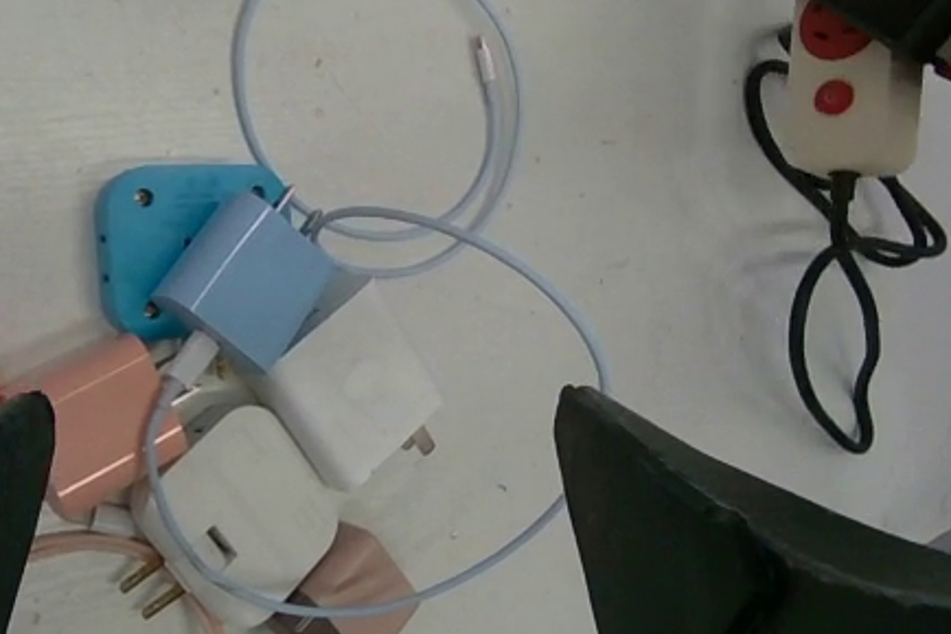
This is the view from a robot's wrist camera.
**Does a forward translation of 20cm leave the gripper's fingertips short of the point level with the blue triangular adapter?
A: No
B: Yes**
A

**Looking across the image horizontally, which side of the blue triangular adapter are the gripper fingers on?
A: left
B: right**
B

